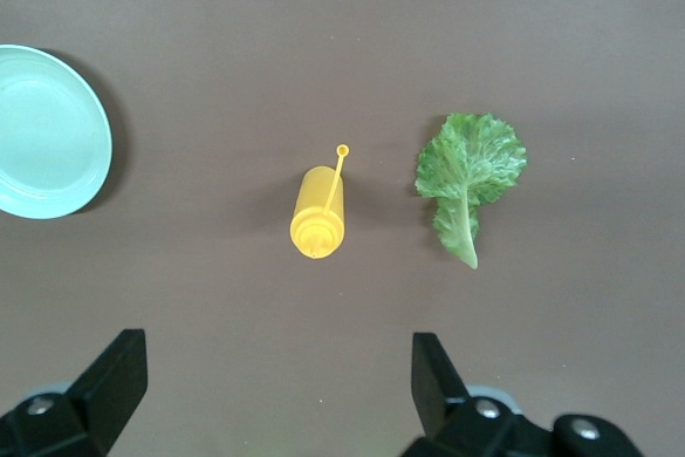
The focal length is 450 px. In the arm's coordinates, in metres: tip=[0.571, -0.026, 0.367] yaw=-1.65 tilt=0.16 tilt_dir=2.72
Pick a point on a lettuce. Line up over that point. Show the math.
Lettuce: pixel (468, 170)
Going straight down, the gripper lands at: (317, 146)
Gap right in the image ≈ 0.167 m
Gap up in the image ≈ -0.023 m
Image right, in the arm's axes = (cos(yaw), sin(yaw)) = (cos(-1.65), sin(-1.65)) = (-0.079, -0.997)
Image up, in the arm's axes = (-sin(yaw), cos(yaw)) = (0.997, -0.079)
Move = gap right × image right + gap up × image up = 0.167 × (-0.079, -0.997) + (-0.023) × (0.997, -0.079) = (-0.036, -0.165) m
Target = tip + move = (0.571, -0.026) + (-0.036, -0.165) = (0.535, -0.191) m
Distance to move = √((-0.036)² + (-0.165)²) = 0.169 m
Already lined up (within 0.02 m)? 0.169 ≥ 0.02, so no
